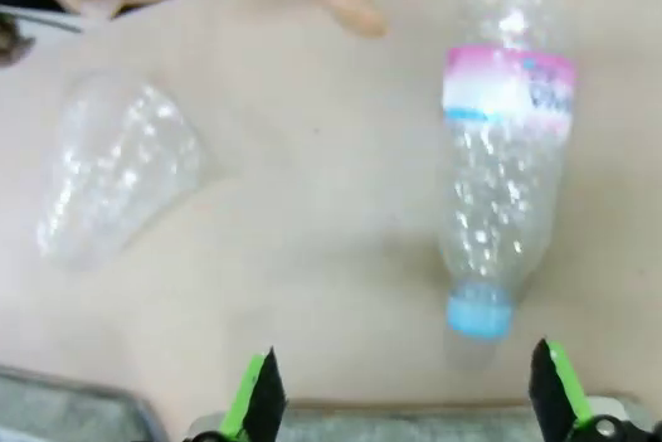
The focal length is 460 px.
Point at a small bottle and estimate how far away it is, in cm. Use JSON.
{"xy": [502, 179], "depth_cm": 19.1}
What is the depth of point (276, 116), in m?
0.239
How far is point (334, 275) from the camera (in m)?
0.252
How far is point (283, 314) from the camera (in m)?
0.264
